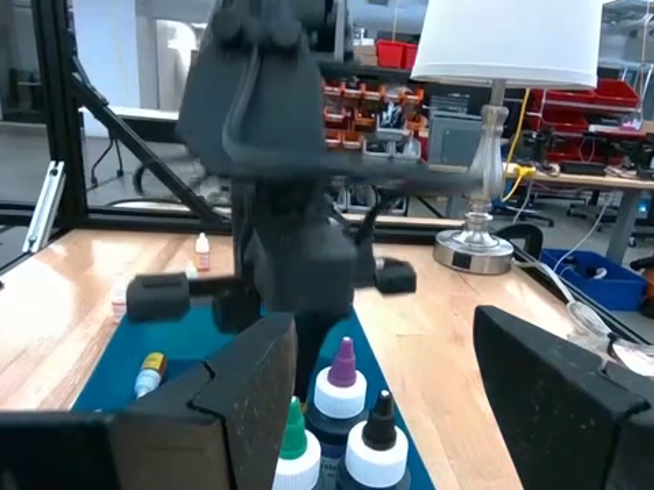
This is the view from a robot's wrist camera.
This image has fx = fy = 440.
Q1. So how much further back is the surface at (461, 317) than the surface at (473, 443), then? A rough figure will do.
A1. Looks like 0.20 metres.

Q2. I'd like to know which is nearer the camera: the surface at (123, 289) or the surface at (27, 104).
A2. It's the surface at (123, 289).

Q3. For this image, determine the depth of the surface at (628, 361). A rough figure will do.
A3. It's roughly 0.40 metres from the lens.

Q4. From the camera's point of view, how much farther is the surface at (40, 144) than the surface at (68, 94)? A rough figure will do.
A4. Roughly 3.87 metres.

Q5. Length of the straight line joining the surface at (123, 289) and the surface at (473, 443)? A rough figure will do.
A5. roughly 0.38 metres

